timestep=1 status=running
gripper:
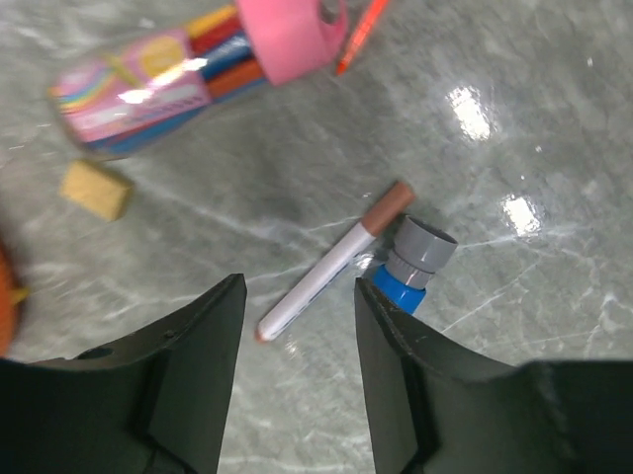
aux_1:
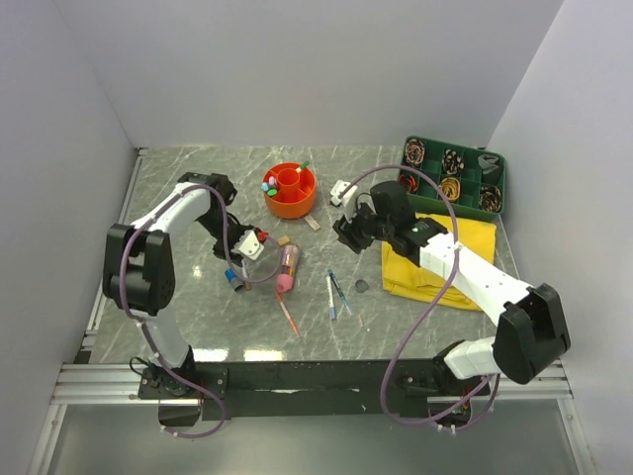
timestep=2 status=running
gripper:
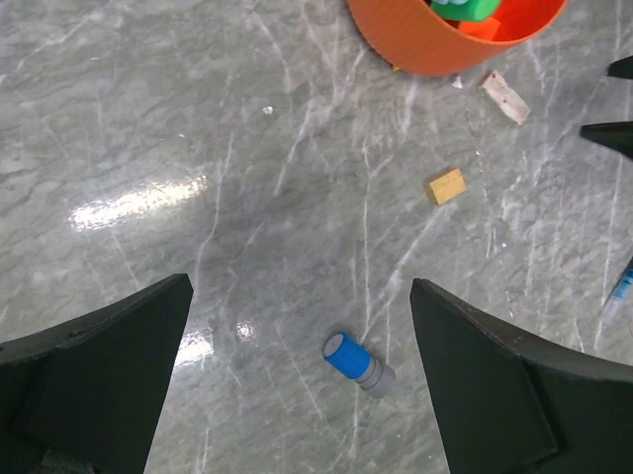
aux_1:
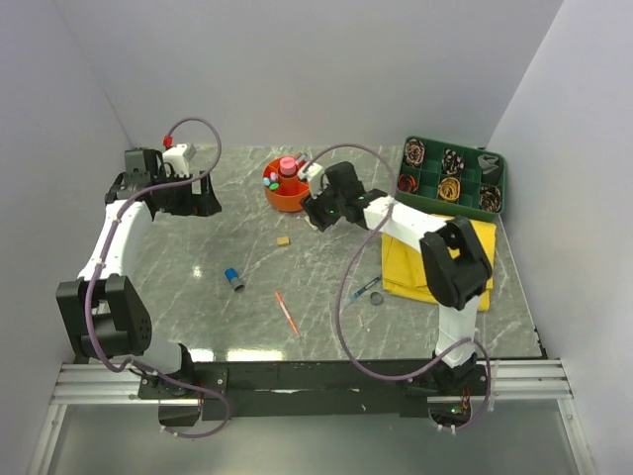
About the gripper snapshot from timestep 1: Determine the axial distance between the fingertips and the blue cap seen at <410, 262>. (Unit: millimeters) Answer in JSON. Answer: {"result_mm": 31}
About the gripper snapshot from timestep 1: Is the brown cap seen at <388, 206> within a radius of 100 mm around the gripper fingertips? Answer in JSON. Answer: {"result": true}
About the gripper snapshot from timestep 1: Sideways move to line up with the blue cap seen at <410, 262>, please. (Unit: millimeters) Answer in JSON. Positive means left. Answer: {"left_mm": -52}
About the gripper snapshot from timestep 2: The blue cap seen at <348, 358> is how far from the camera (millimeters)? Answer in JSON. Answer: {"result_mm": 309}
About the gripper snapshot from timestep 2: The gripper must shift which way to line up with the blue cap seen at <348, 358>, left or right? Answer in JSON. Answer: {"result": "right"}
